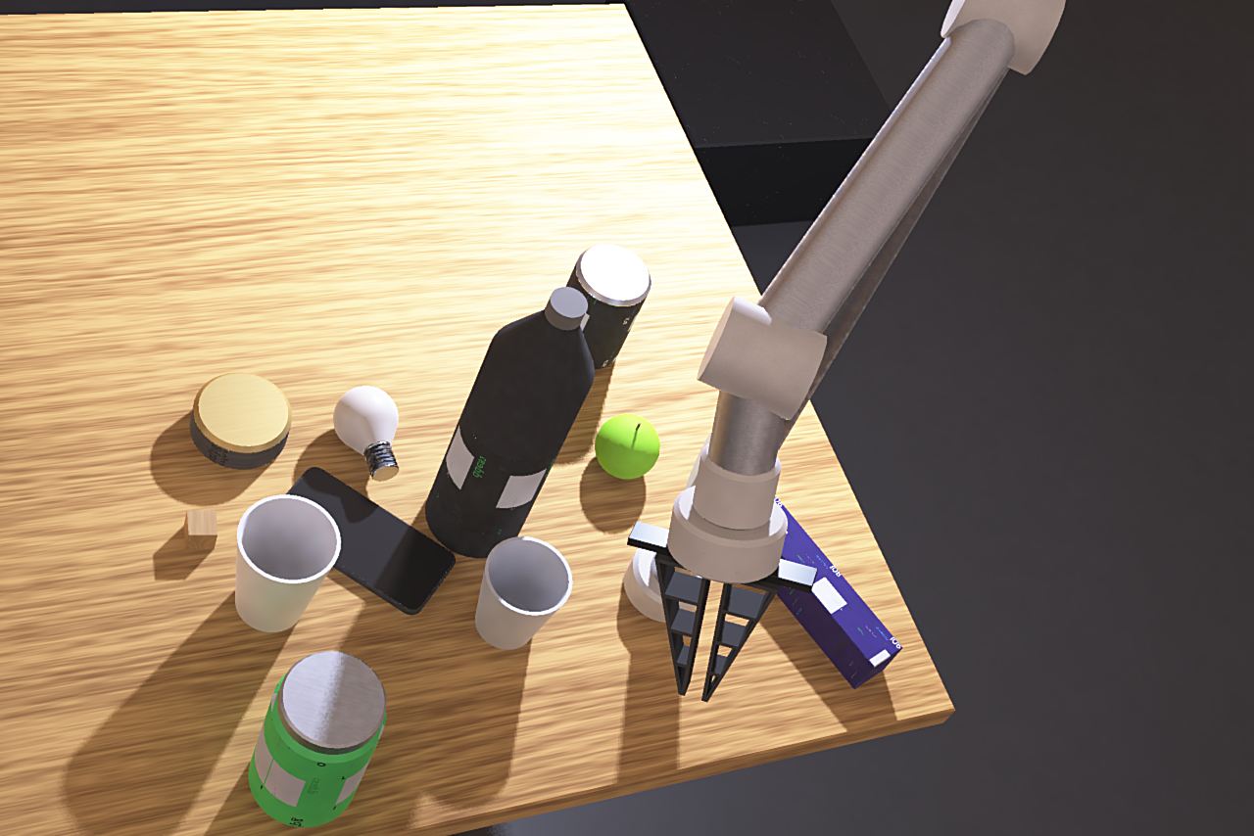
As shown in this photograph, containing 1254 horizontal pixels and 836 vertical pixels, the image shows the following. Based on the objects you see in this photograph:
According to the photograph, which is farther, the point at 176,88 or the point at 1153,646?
the point at 1153,646

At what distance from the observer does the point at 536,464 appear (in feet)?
4.928

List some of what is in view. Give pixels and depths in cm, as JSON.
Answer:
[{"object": "can", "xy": [609, 298], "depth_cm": 168.7}]

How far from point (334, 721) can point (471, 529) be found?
0.292 m

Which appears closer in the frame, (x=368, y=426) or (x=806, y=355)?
(x=806, y=355)

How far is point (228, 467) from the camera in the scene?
5.187ft

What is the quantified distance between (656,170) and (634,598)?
0.547 meters

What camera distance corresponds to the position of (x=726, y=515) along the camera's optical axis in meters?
1.129

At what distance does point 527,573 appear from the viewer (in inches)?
61.75

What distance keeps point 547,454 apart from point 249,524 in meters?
0.245

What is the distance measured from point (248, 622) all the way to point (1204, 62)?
10.259 ft

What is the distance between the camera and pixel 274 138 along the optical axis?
182.4 cm

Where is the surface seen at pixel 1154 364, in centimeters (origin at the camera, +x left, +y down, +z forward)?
(-98.3, -9.9, 340.4)

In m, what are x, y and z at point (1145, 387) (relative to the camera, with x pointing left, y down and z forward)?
(-0.954, -0.057, 3.361)

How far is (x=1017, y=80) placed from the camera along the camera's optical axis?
148.77 inches

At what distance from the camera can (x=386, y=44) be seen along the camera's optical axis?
6.396ft

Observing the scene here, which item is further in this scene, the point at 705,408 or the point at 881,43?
the point at 881,43

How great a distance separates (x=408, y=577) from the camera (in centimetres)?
156.9
